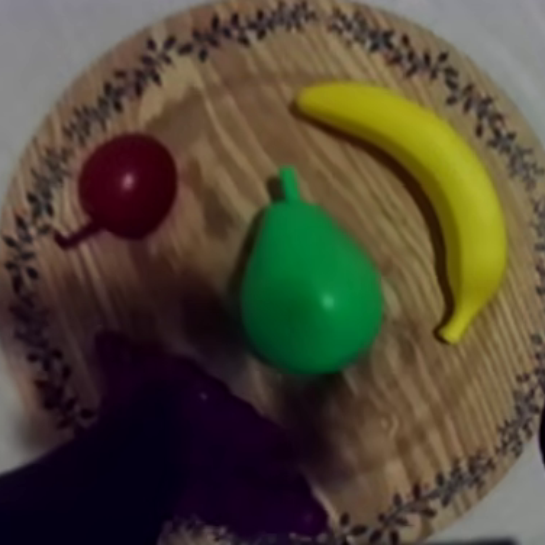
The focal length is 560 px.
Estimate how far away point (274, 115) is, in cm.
30.1
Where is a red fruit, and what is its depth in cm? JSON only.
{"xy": [128, 183], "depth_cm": 23.8}
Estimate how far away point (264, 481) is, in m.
0.239
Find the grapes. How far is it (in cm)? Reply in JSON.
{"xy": [213, 448], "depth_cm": 23.5}
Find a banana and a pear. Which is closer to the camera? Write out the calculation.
Banana: at (429, 181), depth ≈ 28.8 cm
Pear: at (305, 290), depth ≈ 24.0 cm
Compare the depths: 24.0 < 28.8
Closer: pear
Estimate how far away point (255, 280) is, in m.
0.247
